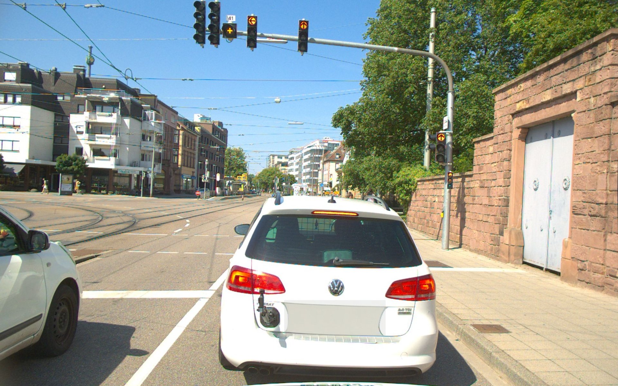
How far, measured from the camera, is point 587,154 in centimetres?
861

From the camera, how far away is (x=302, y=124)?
190 ft

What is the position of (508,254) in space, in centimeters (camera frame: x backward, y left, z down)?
(-1161, -435, 138)

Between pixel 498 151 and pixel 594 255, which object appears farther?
pixel 498 151

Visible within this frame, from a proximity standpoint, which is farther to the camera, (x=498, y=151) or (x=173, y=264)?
(x=498, y=151)

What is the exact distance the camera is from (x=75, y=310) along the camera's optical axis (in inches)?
193

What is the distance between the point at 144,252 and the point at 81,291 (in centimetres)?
727

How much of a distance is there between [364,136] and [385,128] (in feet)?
6.95

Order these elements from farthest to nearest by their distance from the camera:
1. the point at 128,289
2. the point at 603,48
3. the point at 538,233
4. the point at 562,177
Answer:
1. the point at 538,233
2. the point at 562,177
3. the point at 603,48
4. the point at 128,289

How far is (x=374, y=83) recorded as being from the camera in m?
26.7

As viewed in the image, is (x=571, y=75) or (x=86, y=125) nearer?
(x=571, y=75)

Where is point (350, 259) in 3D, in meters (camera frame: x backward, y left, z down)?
(-3.72, -0.26, 0.47)

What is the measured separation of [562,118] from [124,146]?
67.3 m

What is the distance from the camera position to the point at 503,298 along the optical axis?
23.6 feet

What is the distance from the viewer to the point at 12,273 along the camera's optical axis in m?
3.79

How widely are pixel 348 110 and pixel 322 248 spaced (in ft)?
74.8

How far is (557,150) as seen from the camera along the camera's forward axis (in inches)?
405

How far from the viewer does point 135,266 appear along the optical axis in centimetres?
983

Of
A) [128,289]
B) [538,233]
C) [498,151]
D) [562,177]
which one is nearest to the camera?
[128,289]

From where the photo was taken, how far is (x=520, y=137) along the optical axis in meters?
11.6

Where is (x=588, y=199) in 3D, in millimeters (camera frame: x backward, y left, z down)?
(-8535, -4503, 147)

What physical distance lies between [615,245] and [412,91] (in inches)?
719

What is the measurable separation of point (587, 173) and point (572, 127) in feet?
4.83
